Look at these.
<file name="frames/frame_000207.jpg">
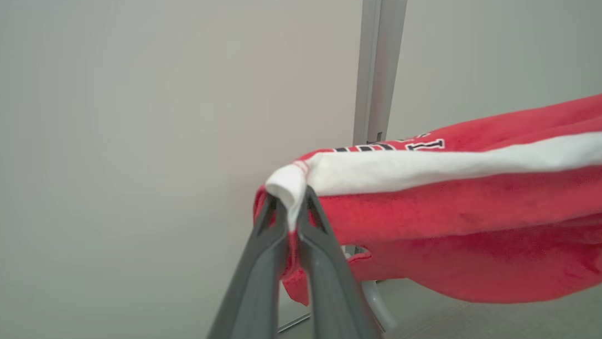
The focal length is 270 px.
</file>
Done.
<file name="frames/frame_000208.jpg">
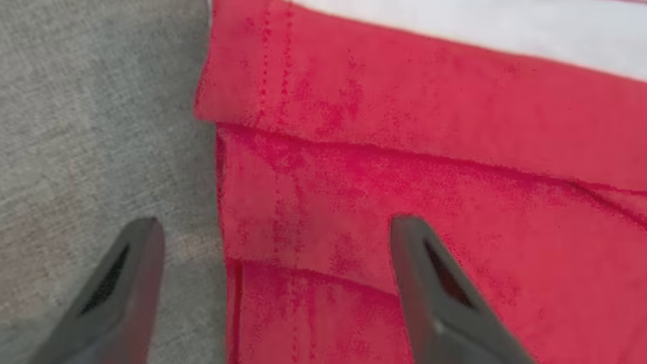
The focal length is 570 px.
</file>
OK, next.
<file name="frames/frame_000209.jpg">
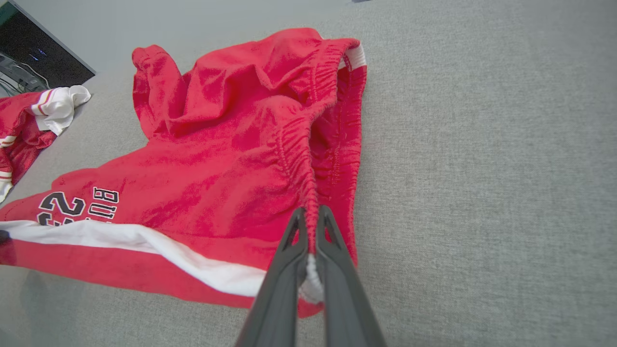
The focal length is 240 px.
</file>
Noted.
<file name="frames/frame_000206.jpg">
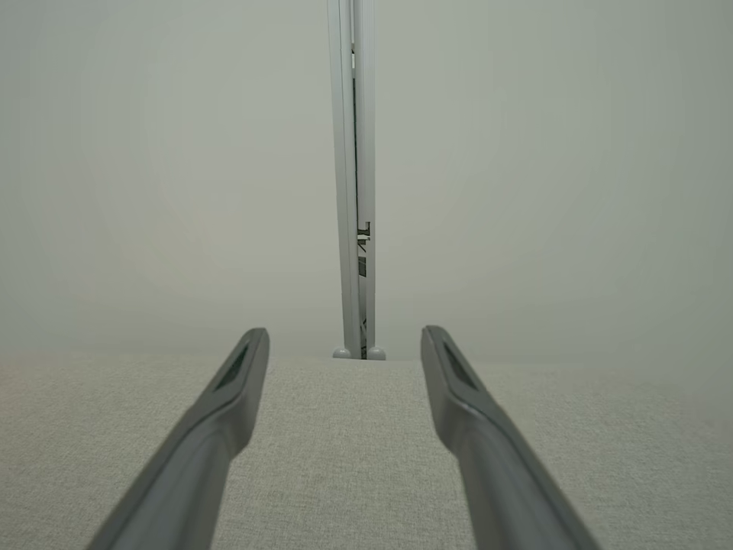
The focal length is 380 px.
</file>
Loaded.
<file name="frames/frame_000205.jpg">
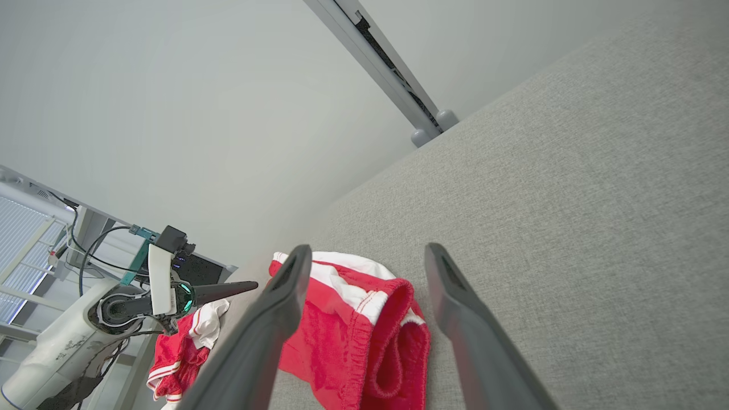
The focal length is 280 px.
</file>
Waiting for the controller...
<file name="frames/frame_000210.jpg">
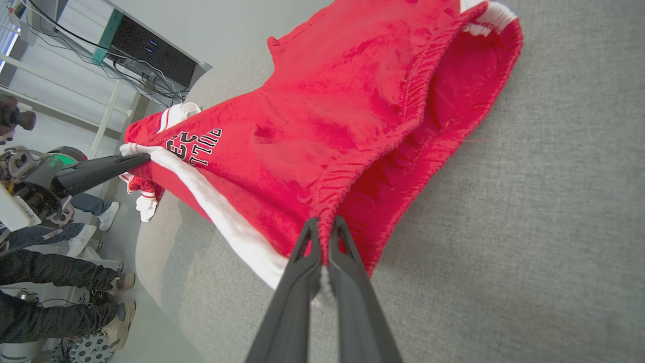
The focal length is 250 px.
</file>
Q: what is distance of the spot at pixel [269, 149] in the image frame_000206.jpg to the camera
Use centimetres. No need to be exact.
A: ~68 cm.
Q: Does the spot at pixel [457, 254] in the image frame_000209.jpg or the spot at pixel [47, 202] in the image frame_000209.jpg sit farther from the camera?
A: The spot at pixel [47, 202] in the image frame_000209.jpg.
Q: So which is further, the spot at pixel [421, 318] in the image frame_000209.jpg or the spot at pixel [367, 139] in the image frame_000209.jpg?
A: The spot at pixel [367, 139] in the image frame_000209.jpg.
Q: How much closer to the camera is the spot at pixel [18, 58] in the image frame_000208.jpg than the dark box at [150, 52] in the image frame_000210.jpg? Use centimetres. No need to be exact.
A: 133 cm.
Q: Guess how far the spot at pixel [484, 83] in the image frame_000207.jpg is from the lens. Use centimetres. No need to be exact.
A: ~45 cm.
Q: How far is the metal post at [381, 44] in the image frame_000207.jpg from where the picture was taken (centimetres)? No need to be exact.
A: ~34 cm.
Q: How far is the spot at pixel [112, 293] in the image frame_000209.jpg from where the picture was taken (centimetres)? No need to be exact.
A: ~19 cm.
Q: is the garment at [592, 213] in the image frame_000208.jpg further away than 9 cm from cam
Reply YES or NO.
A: YES.
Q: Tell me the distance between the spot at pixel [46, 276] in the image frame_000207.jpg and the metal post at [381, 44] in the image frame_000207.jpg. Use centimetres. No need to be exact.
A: ~49 cm.
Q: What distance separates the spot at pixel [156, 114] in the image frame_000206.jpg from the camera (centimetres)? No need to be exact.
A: ~67 cm.
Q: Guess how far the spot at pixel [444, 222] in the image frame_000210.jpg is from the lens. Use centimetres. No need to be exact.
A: ~16 cm.
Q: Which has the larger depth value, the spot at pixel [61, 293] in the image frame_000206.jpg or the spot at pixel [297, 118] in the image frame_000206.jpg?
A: The spot at pixel [61, 293] in the image frame_000206.jpg.
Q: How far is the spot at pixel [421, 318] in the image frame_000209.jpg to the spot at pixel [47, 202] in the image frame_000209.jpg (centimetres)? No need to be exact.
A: ~27 cm.
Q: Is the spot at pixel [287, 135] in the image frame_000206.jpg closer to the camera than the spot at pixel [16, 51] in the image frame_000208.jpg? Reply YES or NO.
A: NO.
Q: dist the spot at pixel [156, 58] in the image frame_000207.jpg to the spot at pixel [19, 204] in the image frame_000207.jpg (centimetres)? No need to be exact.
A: ~20 cm.
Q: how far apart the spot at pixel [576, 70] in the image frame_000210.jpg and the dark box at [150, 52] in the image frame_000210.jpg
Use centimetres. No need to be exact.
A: ~189 cm.
